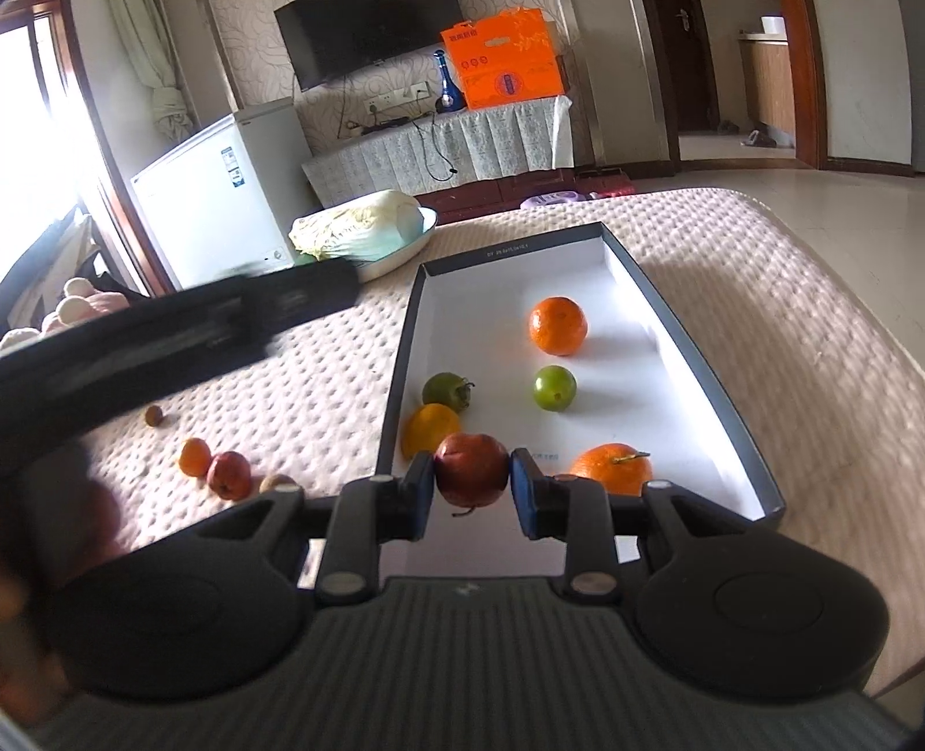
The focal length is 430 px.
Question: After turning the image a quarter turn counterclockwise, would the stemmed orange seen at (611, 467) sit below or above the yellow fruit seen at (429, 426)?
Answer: above

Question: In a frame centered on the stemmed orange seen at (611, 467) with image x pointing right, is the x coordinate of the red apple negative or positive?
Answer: negative

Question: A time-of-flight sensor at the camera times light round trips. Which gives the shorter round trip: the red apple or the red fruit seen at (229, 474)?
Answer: the red apple

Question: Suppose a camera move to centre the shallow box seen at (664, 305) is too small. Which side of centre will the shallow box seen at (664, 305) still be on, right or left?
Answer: right

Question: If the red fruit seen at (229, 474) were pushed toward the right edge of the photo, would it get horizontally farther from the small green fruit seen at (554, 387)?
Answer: no

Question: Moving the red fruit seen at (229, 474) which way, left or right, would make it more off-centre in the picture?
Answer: left

